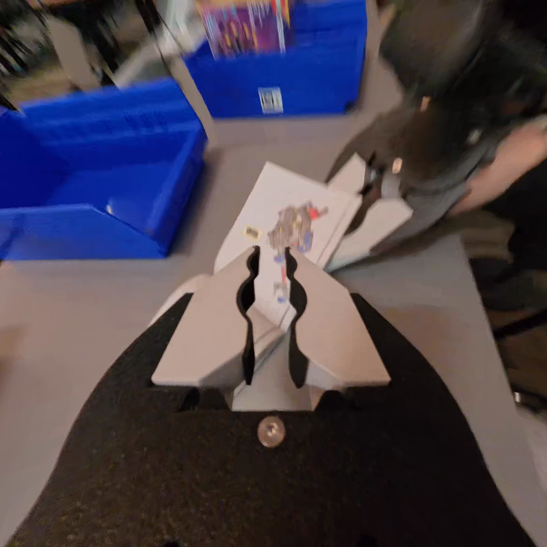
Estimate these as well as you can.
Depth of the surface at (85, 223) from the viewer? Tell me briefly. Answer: Around 21.0 centimetres.
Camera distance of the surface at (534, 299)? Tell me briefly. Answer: About 85.2 centimetres.
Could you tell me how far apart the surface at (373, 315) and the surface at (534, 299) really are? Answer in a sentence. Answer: I get 121.0 centimetres.
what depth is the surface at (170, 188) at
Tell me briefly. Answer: About 26.2 centimetres.
